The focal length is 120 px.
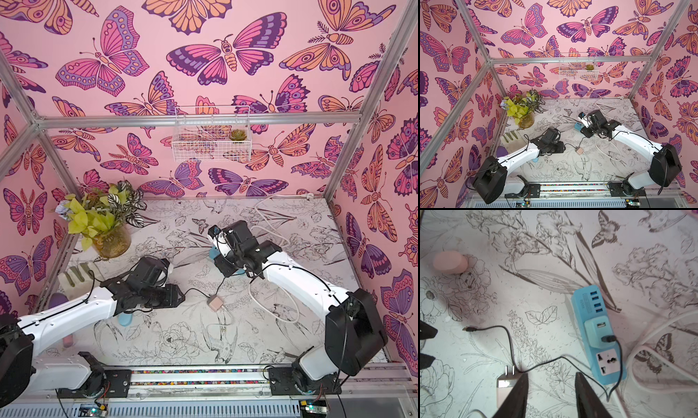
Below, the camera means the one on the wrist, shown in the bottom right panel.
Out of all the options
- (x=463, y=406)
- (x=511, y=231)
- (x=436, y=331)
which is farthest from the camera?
(x=511, y=231)

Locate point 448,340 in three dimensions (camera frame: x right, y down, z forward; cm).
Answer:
(-22.1, 5.0, 22.8)

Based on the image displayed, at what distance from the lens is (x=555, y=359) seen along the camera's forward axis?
0.755ft

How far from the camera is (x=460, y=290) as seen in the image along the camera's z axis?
0.244 metres

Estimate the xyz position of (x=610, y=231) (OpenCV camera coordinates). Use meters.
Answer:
(0.118, -0.177, 0.280)

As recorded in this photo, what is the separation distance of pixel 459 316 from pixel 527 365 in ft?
0.555

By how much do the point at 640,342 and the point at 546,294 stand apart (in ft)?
0.661

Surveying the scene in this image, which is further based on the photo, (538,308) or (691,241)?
(691,241)

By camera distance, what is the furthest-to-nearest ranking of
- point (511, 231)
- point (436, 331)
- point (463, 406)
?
point (511, 231) → point (463, 406) → point (436, 331)

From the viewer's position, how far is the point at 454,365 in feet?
0.727

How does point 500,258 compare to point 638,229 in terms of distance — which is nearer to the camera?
point 500,258

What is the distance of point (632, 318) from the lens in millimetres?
251

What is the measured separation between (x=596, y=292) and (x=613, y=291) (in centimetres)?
5.5

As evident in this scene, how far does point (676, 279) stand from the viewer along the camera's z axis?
0.879ft

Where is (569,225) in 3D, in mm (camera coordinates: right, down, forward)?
(23, -193, 278)

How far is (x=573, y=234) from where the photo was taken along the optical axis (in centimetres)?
27.5

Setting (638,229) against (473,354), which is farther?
(638,229)

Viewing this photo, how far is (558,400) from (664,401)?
190mm

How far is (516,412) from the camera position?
2.54 inches

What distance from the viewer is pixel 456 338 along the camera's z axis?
0.752 feet

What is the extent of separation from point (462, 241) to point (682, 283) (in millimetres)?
492

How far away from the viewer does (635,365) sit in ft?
0.780

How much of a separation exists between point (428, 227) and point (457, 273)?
146 millimetres
